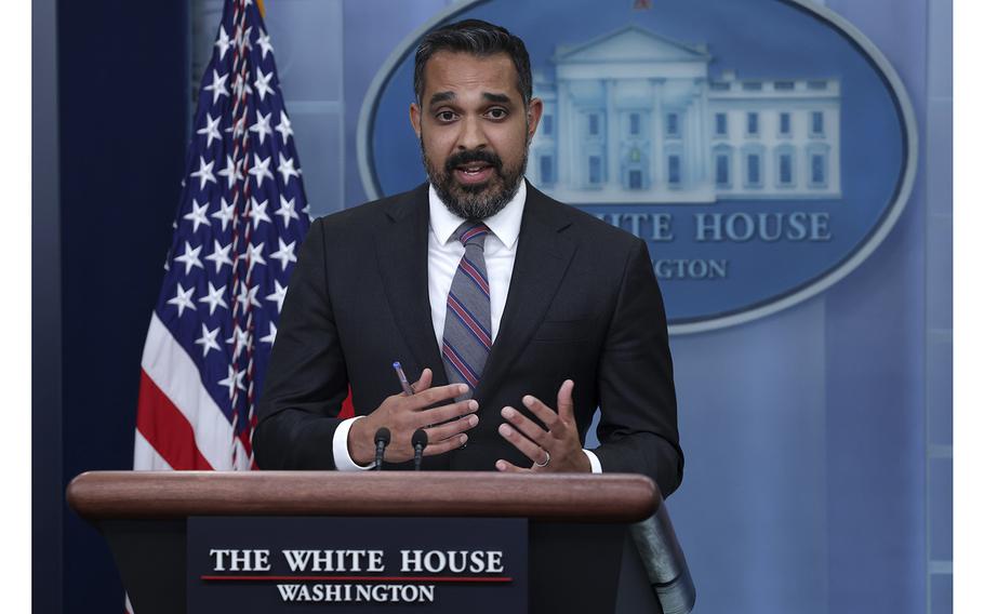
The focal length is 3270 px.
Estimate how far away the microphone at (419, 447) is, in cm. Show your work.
Edges: (420, 428), (419, 470)
Real span across the line of sight ≈ 4.4 cm
Span in pixels = √((420 - 419)² + (470 - 428)²) = 42 px
Distance = focal length · real span / span in pixels = 3270 · 4.4 / 42 = 342.6 cm
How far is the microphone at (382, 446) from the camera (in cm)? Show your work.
Edges: (382, 427), (381, 469)
Real span across the line of sight ≈ 4.4 cm
Span in pixels = √((382 - 381)² + (469 - 427)²) = 42 px
Distance = focal length · real span / span in pixels = 3270 · 4.4 / 42 = 342.6 cm
